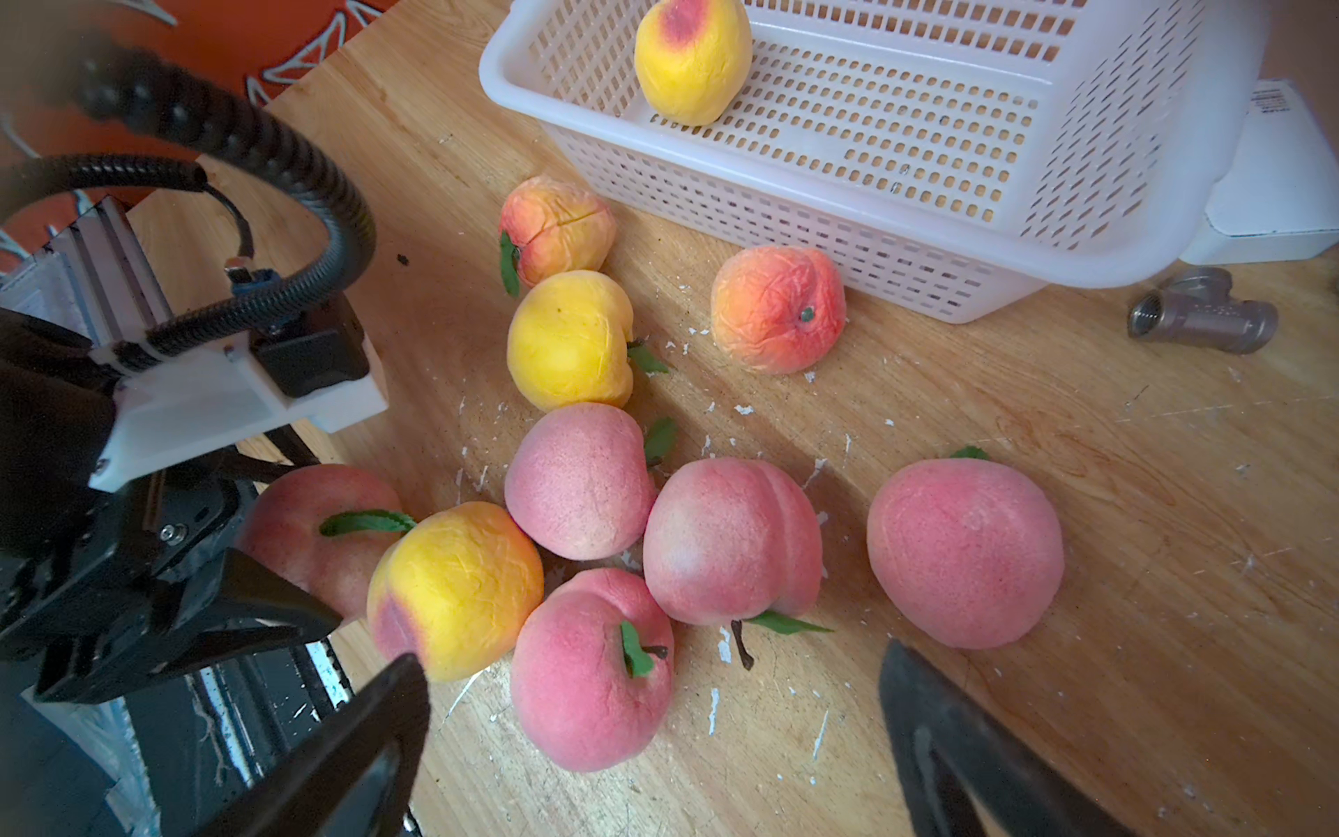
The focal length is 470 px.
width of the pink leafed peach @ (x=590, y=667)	6.8 centimeters
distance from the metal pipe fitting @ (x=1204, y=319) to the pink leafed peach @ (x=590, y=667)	33.9 centimeters
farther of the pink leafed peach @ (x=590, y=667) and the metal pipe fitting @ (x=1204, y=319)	the metal pipe fitting
